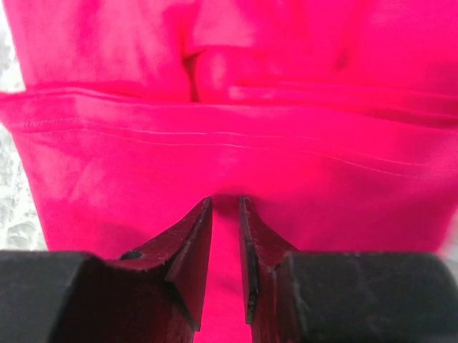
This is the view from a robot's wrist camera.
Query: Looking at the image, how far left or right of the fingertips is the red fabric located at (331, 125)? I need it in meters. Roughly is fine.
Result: right by 0.05
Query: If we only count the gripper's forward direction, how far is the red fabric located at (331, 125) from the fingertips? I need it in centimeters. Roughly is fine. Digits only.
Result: 1
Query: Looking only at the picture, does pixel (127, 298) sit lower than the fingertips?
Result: yes
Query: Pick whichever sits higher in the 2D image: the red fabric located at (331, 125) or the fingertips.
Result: the red fabric located at (331, 125)
